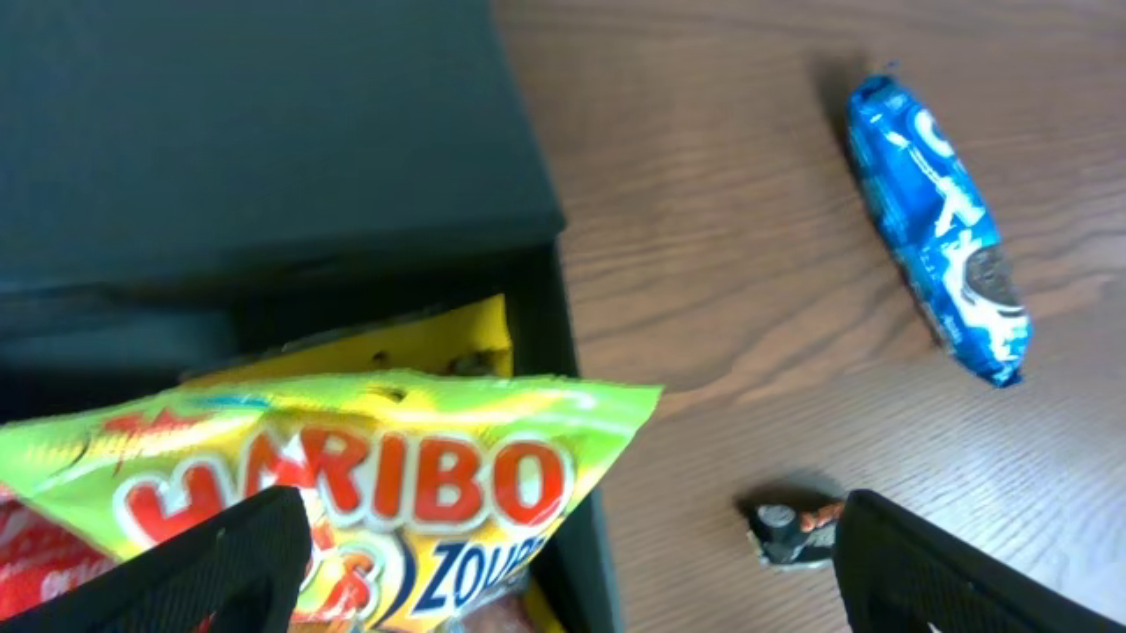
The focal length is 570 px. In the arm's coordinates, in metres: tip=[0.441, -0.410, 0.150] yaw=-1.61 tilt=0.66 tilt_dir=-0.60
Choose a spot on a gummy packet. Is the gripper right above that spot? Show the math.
Gummy packet: pixel (444, 466)
Going straight down, the gripper lands at: (482, 467)
Error right in the image ≈ -0.009 m
Error up in the image ≈ 0.000 m
Image right, in the arm's axes = (cos(yaw), sin(yaw)) = (cos(-1.61), sin(-1.61)) = (-0.039, -0.999)
Image up, in the arm's axes = (-sin(yaw), cos(yaw)) = (0.999, -0.039)
Move = error right × image right + error up × image up = -0.009 × (-0.039, -0.999) + 0.000 × (0.999, -0.039) = (0.000, 0.009) m
Goal = tip + move = (0.441, -0.410) + (0.000, 0.009) = (0.441, -0.401) m
Distance to move = √(0.000² + 0.009²) = 0.009 m
Lined up (within 0.02 m)? 0.009 < 0.02, so yes
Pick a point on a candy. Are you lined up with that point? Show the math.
Candy: pixel (933, 217)
Going straight down, the gripper lands at: (482, 467)
Error right in the image ≈ 0.256 m
Error up in the image ≈ 0.106 m
Image right, in the arm's axes = (cos(yaw), sin(yaw)) = (cos(-1.61), sin(-1.61)) = (-0.039, -0.999)
Image up, in the arm's axes = (-sin(yaw), cos(yaw)) = (0.999, -0.039)
Move = error right × image right + error up × image up = 0.256 × (-0.039, -0.999) + 0.106 × (0.999, -0.039) = (0.096, -0.260) m
Goal = tip + move = (0.441, -0.410) + (0.096, -0.260) = (0.537, -0.670) m
Distance to move = √(0.096² + (-0.260)²) = 0.277 m
Lined up (within 0.02 m)? 0.277 ≥ 0.02, so no
